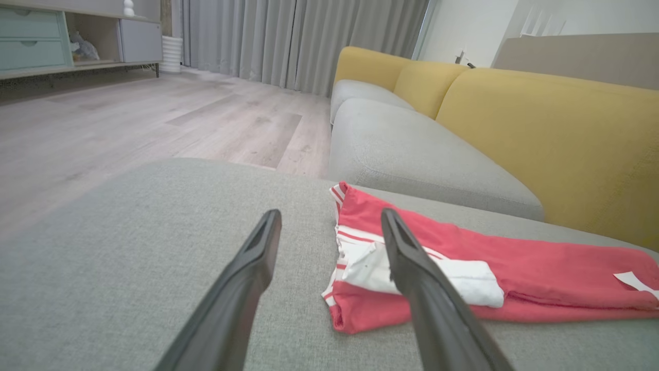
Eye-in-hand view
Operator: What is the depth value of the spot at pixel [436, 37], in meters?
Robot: 2.532 meters.
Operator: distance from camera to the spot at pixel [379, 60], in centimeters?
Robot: Somewhere near 256.2 centimeters.
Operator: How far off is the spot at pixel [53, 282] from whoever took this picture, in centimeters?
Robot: The depth is 17.8 centimeters.
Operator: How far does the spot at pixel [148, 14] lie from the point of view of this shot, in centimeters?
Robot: Roughly 241.7 centimeters from the viewpoint.
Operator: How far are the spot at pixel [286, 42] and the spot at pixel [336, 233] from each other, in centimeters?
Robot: The distance is about 355.3 centimeters.
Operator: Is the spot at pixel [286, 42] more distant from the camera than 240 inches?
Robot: No.
